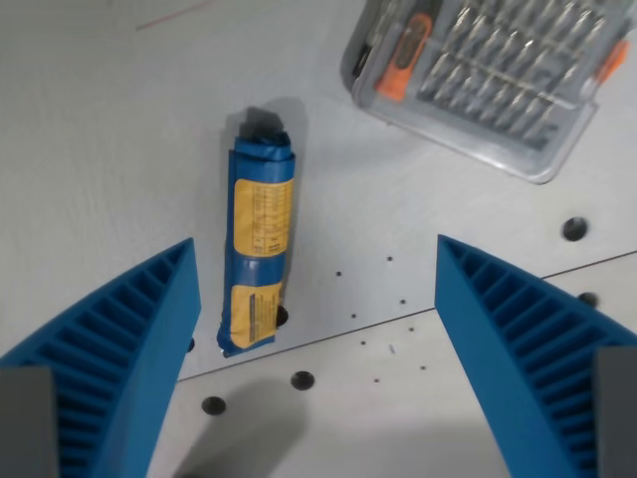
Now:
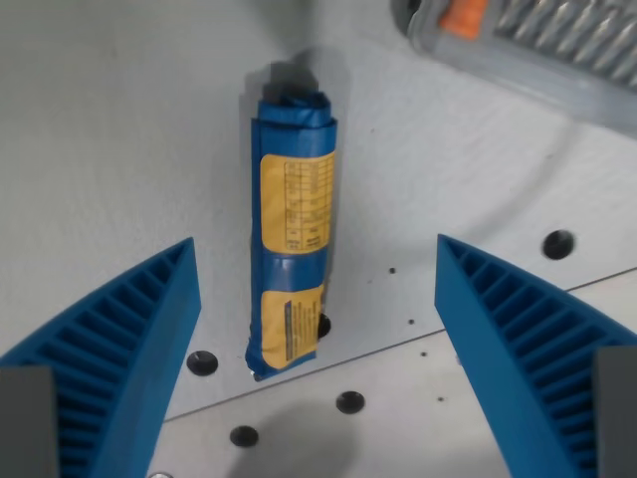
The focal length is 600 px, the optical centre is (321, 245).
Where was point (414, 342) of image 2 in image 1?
[355, 332]
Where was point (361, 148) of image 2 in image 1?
[316, 176]
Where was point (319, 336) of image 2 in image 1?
[278, 324]
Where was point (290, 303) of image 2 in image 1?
[253, 295]
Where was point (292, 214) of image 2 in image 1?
[257, 226]
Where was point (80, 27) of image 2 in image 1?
[98, 73]
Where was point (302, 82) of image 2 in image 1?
[270, 123]
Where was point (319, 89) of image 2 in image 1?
[284, 129]
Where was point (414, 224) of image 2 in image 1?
[357, 237]
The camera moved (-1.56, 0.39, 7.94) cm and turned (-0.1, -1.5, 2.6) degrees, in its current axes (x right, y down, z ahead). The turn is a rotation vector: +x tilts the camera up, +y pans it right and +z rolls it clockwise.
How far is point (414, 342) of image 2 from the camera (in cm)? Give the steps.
In image 1: (355, 332)
Lens distortion: small
Without the rotation = (355, 332) rotated by (0.1, 1.5, -2.6) degrees = (375, 329)
Shift in x = 375 - 414 = -39 px
Pixels from centre = 375 - 321 = 54 px
Depth = (focal length * move right - pixels from centre * move ahead) / shift = (600 * (-1.56) - 54 * 7.94) / (-39) = (-936 - 428.76) / (-39) = -1364.76 / (-39) = 35.0 cm
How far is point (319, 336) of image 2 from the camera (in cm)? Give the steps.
In image 1: (278, 324)
Lens distortion: small
Without the rotation = (278, 324) rotated by (0.1, 1.5, -2.6) degrees = (297, 324)
Shift in x = 297 - 319 = -22 px
Pixels from centre = 297 - 321 = -24 px
Depth = (focal length * move right - pixels from centre * move ahead) / shift = (600 * (-1.56) - (-24) * 7.94) / (-22) = (-936 - (-190.56)) / (-22) = -745.44 / (-22) = 33.9 cm
